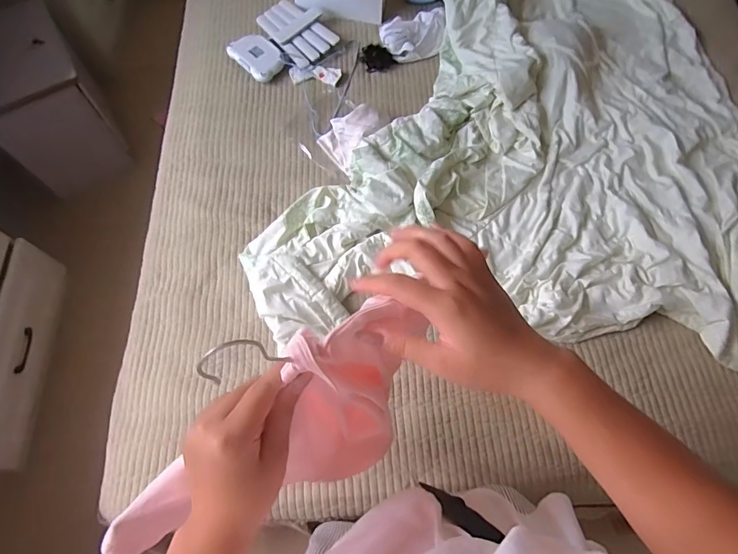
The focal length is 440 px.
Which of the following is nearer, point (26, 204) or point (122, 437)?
point (122, 437)

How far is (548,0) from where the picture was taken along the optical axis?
1413 mm

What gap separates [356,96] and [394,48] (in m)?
0.190

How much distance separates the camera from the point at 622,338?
1.003 metres

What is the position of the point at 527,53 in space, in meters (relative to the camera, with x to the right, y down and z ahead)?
(0.433, -0.612, 1.202)

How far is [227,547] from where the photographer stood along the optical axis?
0.962 ft

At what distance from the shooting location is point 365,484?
88.4 cm

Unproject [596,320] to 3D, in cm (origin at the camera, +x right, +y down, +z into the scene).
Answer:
(51.2, 9.8, 99.1)

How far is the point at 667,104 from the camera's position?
124.5cm

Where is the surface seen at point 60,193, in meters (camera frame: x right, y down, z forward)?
(-1.150, -0.313, 1.641)

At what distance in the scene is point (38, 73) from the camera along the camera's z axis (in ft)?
4.649

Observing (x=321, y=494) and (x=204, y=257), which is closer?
(x=321, y=494)

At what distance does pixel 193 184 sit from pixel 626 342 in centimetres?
113.6

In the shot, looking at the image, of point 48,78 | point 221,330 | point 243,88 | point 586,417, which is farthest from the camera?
point 48,78

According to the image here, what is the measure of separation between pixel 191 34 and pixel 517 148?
3.527 feet

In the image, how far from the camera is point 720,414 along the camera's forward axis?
93.8 cm

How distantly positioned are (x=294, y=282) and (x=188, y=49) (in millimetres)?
890

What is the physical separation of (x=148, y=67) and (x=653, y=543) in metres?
2.466

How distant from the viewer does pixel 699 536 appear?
0.966 ft

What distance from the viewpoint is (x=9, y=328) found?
1.235 m

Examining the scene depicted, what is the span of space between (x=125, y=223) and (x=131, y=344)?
1036 millimetres

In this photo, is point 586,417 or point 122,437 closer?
point 586,417

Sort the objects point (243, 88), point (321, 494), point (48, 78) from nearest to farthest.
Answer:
point (321, 494) → point (243, 88) → point (48, 78)
